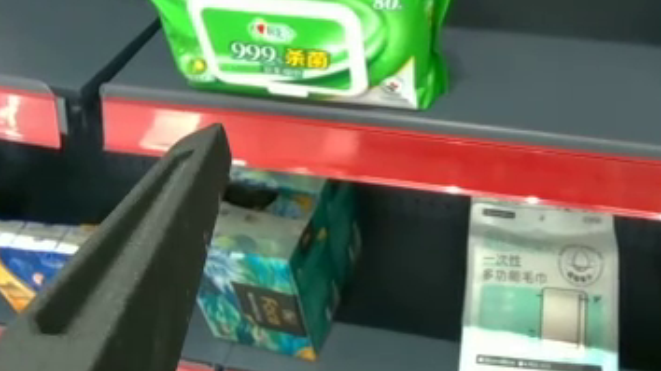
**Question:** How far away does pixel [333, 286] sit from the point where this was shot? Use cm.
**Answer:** around 76.6 cm

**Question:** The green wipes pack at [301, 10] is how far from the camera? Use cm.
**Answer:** around 38.0 cm

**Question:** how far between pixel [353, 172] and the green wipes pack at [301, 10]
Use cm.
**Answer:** around 11.8 cm

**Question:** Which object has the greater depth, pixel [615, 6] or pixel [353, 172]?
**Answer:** pixel [615, 6]

